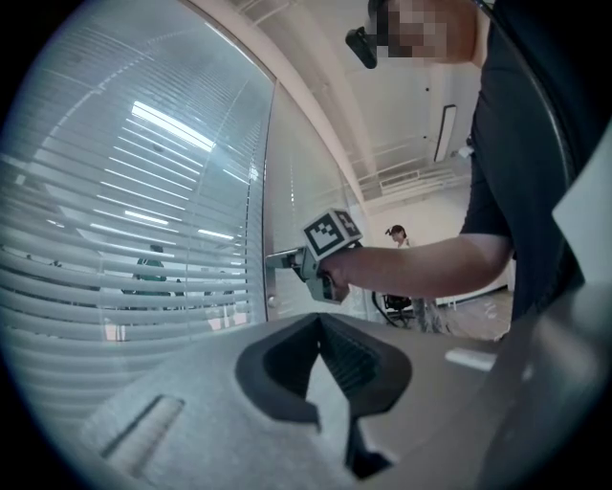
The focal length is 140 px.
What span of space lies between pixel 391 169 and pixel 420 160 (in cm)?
69.3

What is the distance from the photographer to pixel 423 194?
2.701m

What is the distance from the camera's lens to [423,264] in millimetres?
178

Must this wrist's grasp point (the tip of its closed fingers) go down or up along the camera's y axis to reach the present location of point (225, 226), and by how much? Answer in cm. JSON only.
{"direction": "up", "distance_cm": 8.8}

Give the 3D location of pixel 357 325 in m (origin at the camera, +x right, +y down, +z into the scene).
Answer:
(0.030, 0.052, 0.081)

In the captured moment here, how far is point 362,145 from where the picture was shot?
7.064ft

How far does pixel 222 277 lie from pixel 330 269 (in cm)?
20.4

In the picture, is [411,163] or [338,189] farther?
[411,163]

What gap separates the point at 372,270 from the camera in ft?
0.690

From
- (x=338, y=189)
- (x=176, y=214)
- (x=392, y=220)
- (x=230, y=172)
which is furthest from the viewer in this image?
(x=392, y=220)

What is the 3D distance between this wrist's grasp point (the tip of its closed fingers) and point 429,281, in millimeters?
178

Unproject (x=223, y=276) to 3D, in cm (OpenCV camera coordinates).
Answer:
(-16.7, 6.5, 25.2)

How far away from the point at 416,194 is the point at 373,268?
3.453m

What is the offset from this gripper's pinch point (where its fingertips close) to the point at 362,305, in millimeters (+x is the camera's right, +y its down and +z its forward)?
(392, 424, 894)

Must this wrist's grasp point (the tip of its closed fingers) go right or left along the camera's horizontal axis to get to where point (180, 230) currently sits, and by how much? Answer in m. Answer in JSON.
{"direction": "left", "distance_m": 0.229}

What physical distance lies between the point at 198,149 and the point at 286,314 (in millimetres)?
448

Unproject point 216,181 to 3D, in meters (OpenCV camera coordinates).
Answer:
(-0.207, -0.136, 0.275)

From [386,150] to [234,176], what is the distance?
115.58 inches

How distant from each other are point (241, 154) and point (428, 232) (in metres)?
3.423

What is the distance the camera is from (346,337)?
7.1 cm

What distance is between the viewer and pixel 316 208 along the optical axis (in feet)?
2.272

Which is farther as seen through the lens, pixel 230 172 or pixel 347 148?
pixel 347 148

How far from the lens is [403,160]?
2.432 metres

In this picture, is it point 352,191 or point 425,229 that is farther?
point 425,229

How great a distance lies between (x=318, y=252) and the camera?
224mm

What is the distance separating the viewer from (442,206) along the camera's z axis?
8.140 feet

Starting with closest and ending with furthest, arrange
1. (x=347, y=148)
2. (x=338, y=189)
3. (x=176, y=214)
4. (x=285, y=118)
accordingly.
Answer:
(x=176, y=214) → (x=285, y=118) → (x=338, y=189) → (x=347, y=148)
